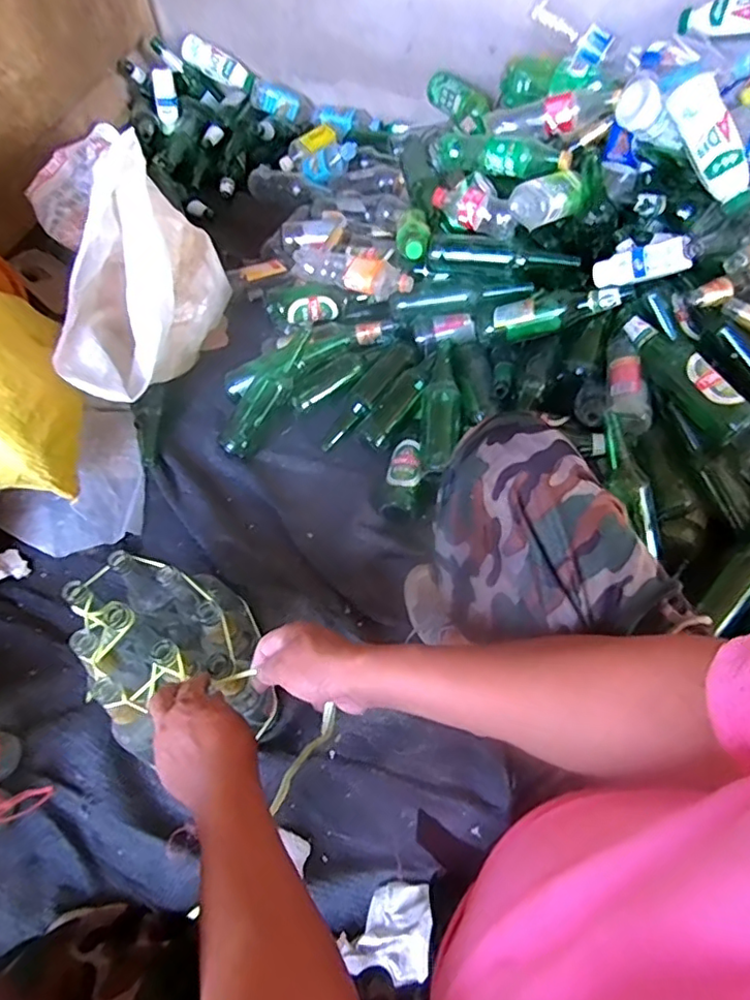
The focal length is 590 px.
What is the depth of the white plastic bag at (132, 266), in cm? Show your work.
Edge pixels: (132, 129), (77, 389)
True size ≈ 45.3 cm
Size in the image = √((132 - 77)² + (389 - 129)²) = 266 px
Distance from the camera = focal length · true size / size in the image = 590 · 45.3 / 266 = 100.5 cm
